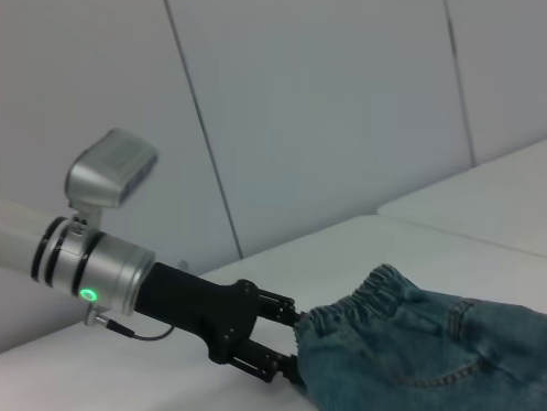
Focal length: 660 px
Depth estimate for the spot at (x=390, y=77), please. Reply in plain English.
Around 0.919 metres.
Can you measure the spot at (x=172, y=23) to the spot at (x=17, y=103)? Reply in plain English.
approx 0.201 metres
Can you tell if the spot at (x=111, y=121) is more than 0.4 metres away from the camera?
Yep.
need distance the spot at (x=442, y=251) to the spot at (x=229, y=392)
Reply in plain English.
The distance is about 0.306 metres.
